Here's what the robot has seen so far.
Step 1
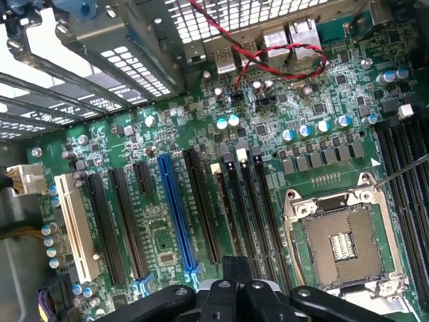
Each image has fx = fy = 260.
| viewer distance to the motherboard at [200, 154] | 20.9 cm. |
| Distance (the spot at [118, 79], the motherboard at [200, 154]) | 8.5 cm. |
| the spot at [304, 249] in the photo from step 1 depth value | 20.2 cm. |
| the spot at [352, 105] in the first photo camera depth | 19.8 cm. |
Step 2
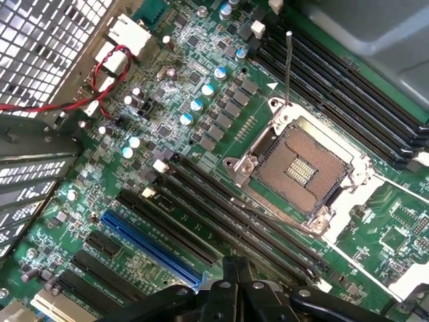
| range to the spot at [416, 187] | 20.2 cm. |
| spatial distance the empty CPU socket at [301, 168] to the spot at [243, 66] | 8.9 cm. |
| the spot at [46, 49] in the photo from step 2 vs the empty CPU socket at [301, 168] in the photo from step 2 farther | The empty CPU socket at [301, 168] in the photo from step 2. |
